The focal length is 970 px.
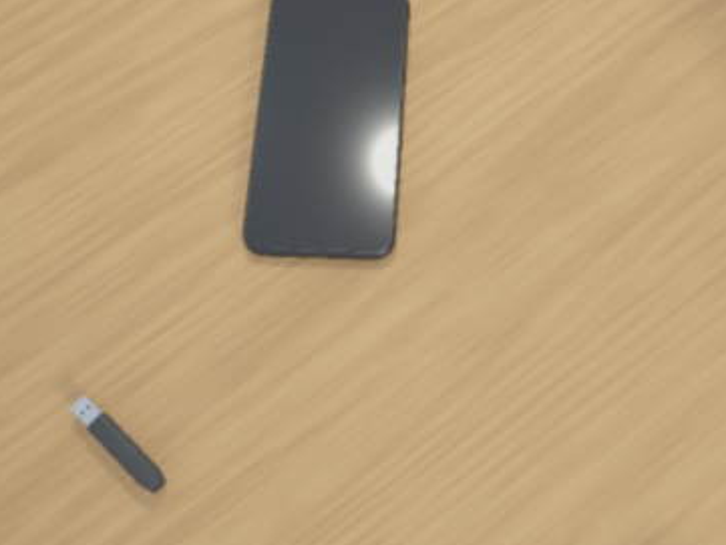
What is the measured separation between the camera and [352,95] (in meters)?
0.48

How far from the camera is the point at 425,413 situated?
0.43m

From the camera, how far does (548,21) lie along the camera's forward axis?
1.619 ft

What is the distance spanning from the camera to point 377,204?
457 millimetres

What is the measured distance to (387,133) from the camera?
1.540 ft

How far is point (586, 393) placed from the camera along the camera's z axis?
0.43 m

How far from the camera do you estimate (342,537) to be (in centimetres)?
41.4

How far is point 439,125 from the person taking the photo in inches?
18.81

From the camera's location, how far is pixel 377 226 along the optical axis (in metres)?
0.45
